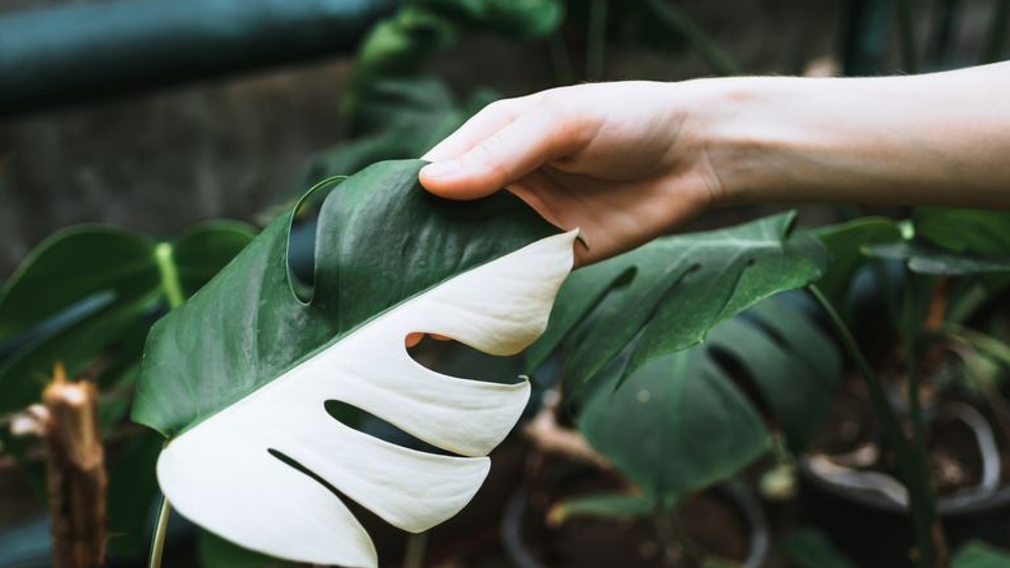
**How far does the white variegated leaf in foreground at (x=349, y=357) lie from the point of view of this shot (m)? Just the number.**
0.448

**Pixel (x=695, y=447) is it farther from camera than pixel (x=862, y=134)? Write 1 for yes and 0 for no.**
1

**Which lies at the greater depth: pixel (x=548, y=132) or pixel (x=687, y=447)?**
pixel (x=687, y=447)

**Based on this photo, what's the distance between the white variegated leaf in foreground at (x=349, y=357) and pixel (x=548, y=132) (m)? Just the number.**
0.121

